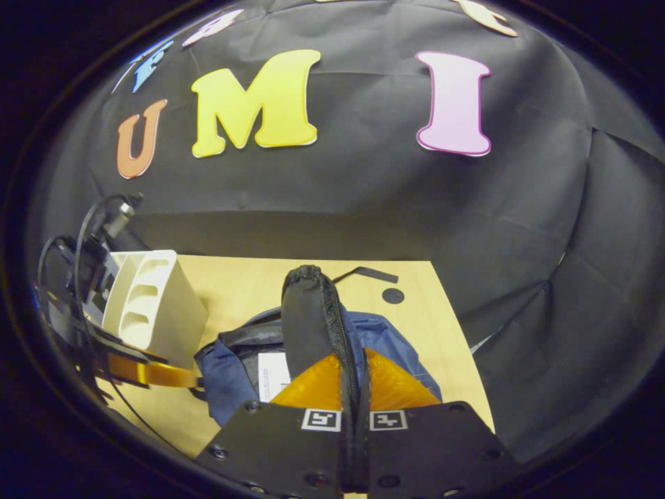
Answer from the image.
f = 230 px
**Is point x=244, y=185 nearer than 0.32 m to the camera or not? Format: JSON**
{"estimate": false}

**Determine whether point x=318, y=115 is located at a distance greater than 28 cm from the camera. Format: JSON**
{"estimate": true}

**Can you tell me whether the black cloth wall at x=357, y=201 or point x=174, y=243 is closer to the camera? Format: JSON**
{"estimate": "black cloth wall at x=357, y=201"}

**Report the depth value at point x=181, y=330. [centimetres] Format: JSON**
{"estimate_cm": 36.5}

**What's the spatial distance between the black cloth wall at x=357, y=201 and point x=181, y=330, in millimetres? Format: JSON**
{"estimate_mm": 521}

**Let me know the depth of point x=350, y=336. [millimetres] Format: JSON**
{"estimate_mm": 136}

